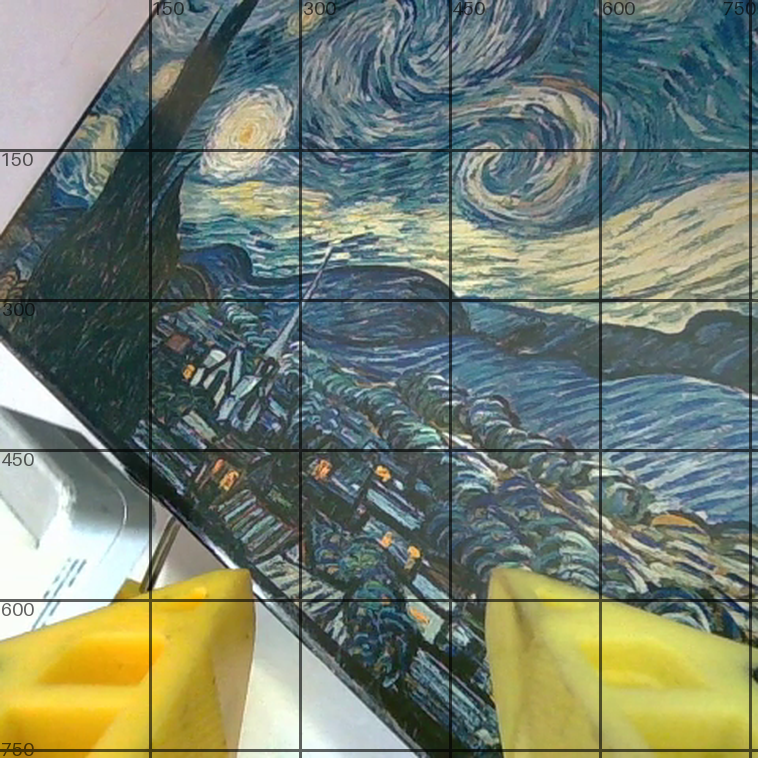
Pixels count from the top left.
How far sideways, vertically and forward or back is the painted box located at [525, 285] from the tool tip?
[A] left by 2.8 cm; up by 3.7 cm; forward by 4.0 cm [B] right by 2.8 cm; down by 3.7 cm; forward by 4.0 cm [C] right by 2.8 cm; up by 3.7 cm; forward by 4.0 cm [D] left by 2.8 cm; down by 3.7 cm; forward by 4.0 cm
C

